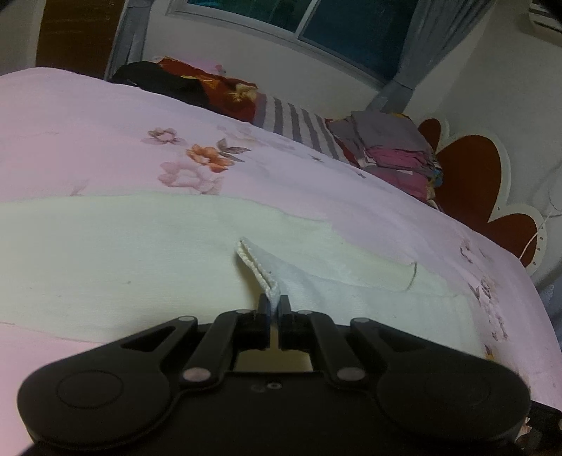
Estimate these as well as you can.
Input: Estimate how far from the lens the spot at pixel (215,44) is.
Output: 129.0 centimeters
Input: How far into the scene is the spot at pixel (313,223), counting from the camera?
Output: 28.6 centimeters
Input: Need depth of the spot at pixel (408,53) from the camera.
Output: 122.8 centimeters
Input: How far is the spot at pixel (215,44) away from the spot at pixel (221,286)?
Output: 171.6 centimeters
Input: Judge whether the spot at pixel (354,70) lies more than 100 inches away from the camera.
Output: no
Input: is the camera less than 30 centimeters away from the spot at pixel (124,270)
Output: yes
